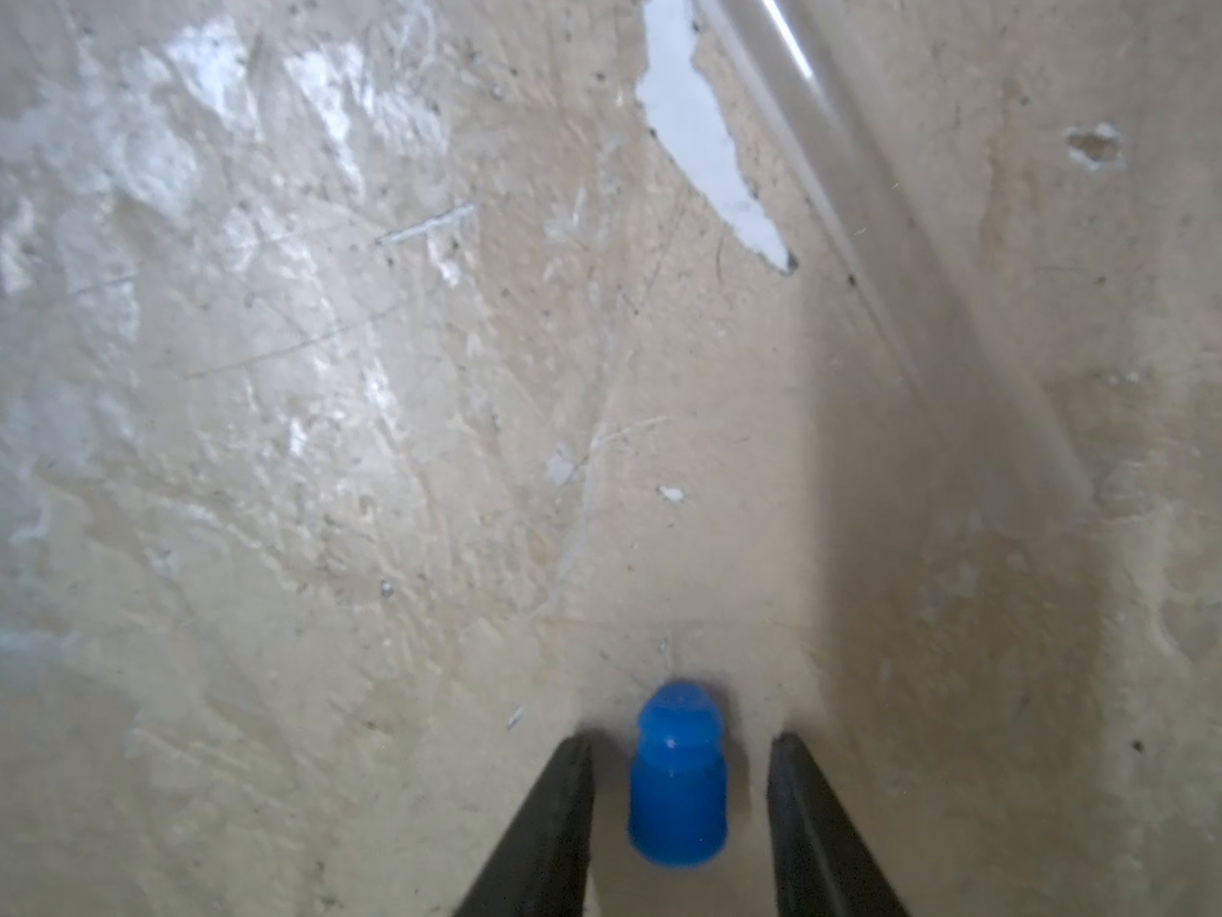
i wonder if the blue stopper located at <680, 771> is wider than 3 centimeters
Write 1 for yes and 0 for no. 0
